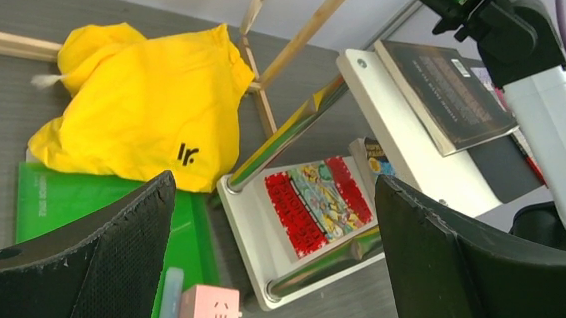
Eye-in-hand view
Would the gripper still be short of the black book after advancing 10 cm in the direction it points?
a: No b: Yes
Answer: b: Yes
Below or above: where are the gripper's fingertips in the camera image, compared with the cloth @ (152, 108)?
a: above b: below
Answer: b: below
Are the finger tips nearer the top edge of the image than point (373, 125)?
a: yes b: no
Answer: b: no
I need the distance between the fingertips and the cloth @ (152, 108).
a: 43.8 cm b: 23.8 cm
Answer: a: 43.8 cm
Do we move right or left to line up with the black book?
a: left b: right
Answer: b: right
